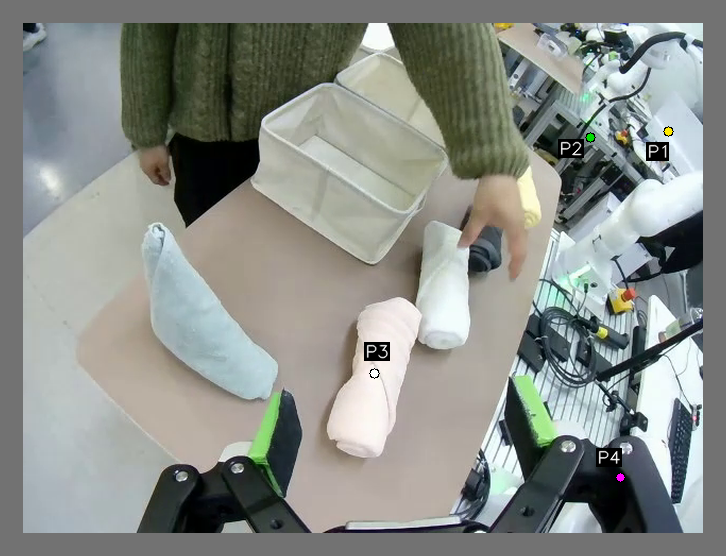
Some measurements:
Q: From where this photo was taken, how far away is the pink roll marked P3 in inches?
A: 19.3 inches
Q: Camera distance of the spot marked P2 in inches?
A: 79.7 inches
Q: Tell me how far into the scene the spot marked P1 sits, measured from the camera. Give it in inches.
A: 82.2 inches
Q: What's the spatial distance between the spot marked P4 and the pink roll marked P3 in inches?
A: 16.8 inches
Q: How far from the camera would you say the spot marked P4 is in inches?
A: 2.8 inches
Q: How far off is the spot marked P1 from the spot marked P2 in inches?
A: 35.5 inches
